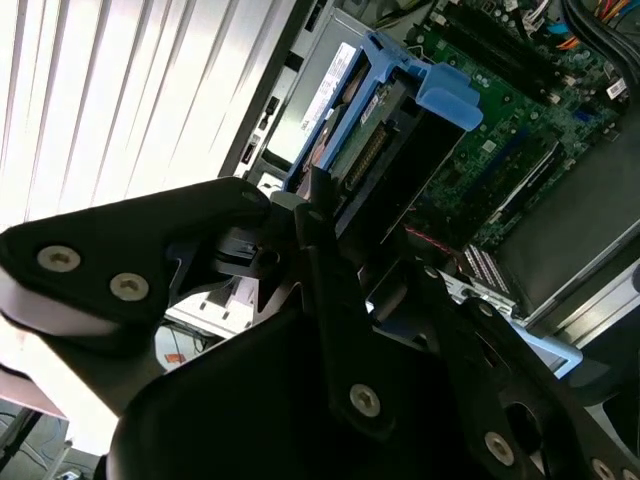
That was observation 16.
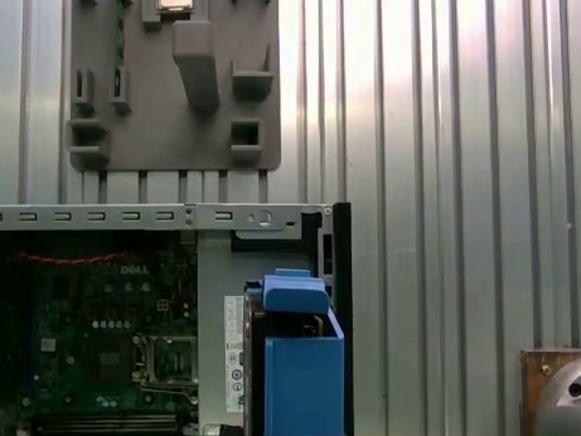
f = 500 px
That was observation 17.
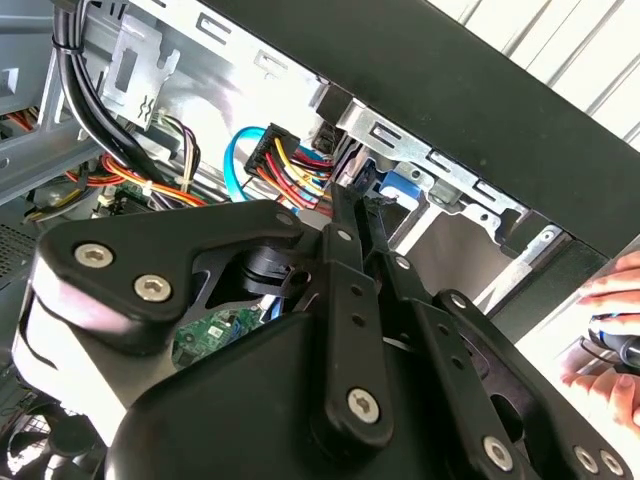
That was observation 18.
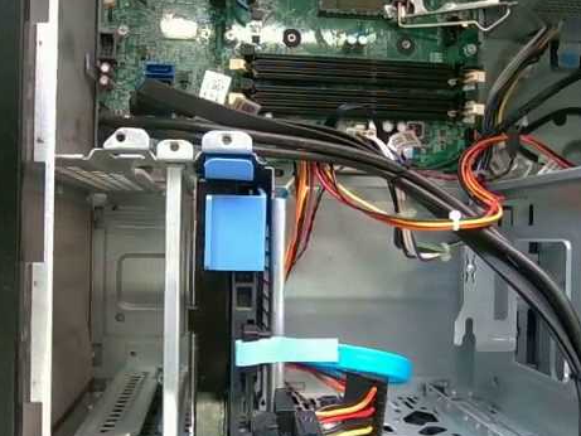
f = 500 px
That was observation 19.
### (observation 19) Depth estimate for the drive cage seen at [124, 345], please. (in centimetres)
30.9

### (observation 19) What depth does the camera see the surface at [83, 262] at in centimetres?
28.9

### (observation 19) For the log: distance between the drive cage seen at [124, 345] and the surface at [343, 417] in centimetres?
18.3

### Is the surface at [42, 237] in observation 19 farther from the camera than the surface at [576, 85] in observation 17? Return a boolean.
false

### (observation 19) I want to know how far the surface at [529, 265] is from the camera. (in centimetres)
23.3

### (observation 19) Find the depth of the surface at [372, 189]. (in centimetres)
34.0

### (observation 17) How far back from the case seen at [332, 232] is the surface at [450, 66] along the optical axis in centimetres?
19.6

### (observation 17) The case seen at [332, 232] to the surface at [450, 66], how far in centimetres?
29.1

